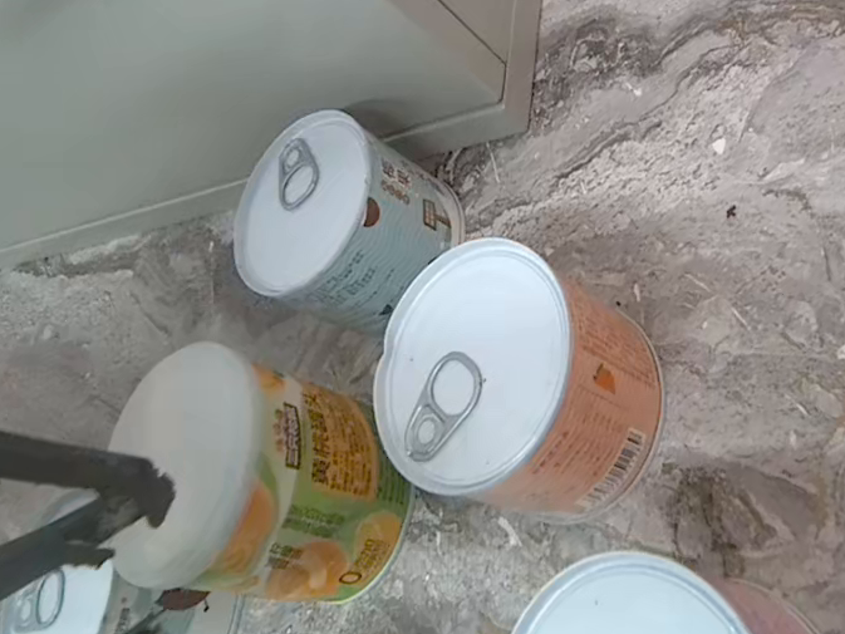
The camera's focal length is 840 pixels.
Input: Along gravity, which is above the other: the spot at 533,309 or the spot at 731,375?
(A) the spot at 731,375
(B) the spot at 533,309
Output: (B) the spot at 533,309
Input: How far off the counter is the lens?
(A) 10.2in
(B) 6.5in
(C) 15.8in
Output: (A) 10.2in
